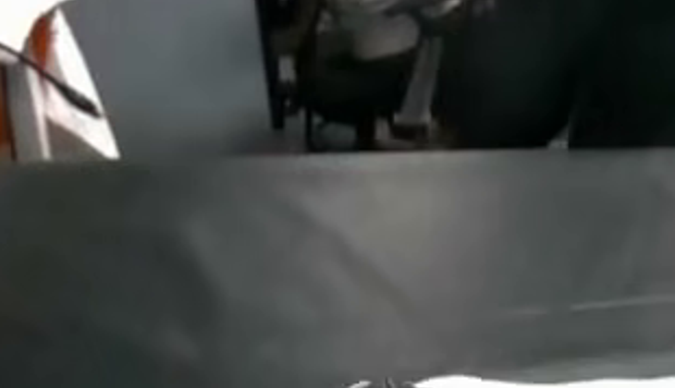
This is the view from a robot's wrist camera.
Which object has the greater depth, the point at column 175, row 286 or the point at column 107, row 112?
My answer is the point at column 107, row 112.
What's the depth to the point at column 532, row 197?
Around 15.6 inches.
Can you tell how far the point at column 242, row 362 is from the camera?
11.1 inches, roughly.
Which is the far one, the point at column 181, row 280 or the point at column 46, row 171?
The more distant is the point at column 46, row 171.
Checking: how far is the point at column 338, row 51 from my camera right now?
About 62.6 inches.
